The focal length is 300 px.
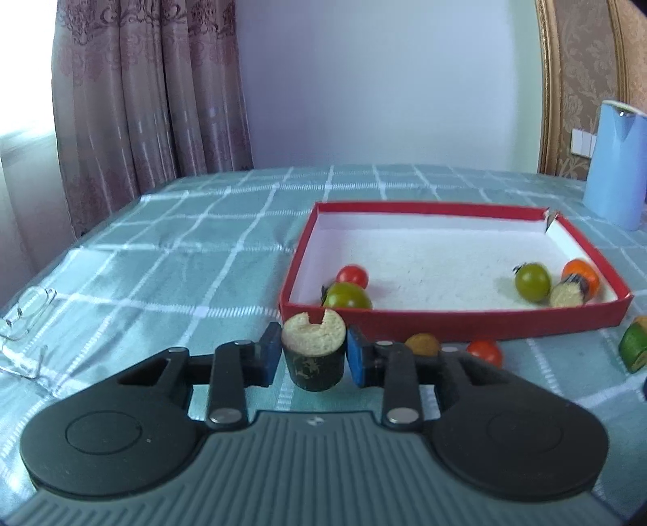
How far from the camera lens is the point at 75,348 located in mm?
194

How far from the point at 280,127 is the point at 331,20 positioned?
20.25 inches

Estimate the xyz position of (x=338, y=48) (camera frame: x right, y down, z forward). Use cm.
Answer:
(9.0, -80.3, 96.1)

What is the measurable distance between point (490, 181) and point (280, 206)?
0.422 meters

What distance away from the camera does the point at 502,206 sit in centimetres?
32.1

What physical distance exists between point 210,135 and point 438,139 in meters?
0.904

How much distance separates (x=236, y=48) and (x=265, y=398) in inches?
54.08

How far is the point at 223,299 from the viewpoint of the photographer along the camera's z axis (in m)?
0.256

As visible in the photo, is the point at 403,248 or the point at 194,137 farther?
the point at 194,137

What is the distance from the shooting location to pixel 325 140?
1.172 m

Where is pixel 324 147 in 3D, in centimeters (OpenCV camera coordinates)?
(3.9, -45.1, 119.1)

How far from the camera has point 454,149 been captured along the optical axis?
100.2cm

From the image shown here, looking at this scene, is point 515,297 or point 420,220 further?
point 420,220

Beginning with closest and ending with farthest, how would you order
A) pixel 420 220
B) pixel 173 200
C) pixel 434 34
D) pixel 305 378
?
1. pixel 305 378
2. pixel 420 220
3. pixel 173 200
4. pixel 434 34

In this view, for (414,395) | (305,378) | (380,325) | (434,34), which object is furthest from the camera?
(434,34)

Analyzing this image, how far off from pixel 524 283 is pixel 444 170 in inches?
17.50

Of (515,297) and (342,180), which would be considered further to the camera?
(342,180)

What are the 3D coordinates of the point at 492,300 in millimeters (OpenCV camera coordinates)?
(153, 38, 227)

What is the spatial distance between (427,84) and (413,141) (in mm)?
235

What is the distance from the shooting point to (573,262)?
0.207 meters

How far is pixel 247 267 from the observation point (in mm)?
299

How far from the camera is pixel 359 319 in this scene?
0.187 metres

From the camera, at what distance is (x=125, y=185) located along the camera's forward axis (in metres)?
0.765
